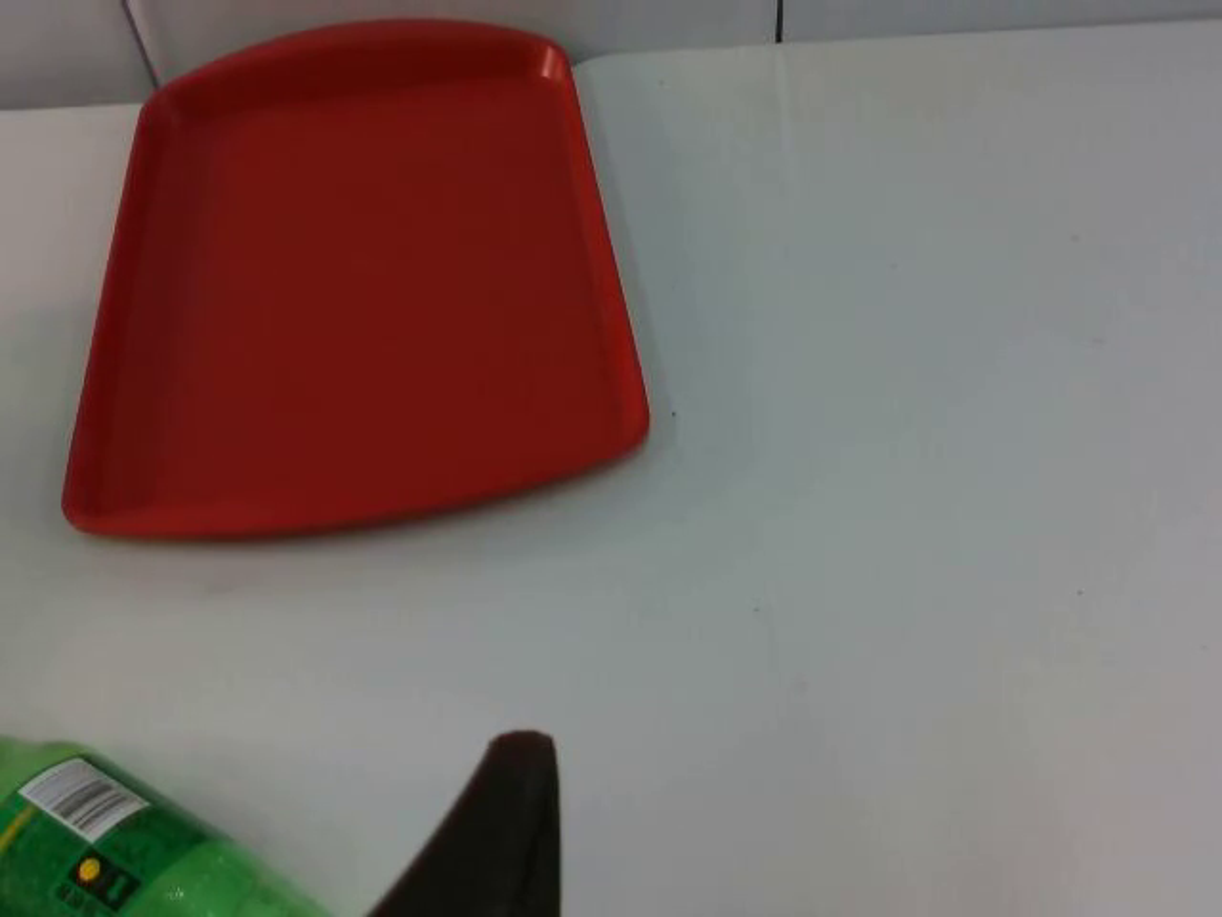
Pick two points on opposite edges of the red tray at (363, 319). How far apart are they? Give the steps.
Physical size ~ 25.5 cm
Opposite edges: (99, 312), (605, 235)
Size in pixels = sqrt((605 - 99)**2 + (312 - 235)**2) = 512 px
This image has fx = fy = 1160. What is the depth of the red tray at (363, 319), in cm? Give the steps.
Depth = focal length * physical size / size in pixels = 1160 * 25.5 / 512 = 57.8 cm
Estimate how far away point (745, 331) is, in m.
0.559
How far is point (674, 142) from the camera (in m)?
0.663
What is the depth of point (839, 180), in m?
0.629
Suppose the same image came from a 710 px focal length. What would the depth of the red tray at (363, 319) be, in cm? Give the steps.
Depth = focal length * physical size / size in pixels = 710 * 25.5 / 512 = 35.4 cm
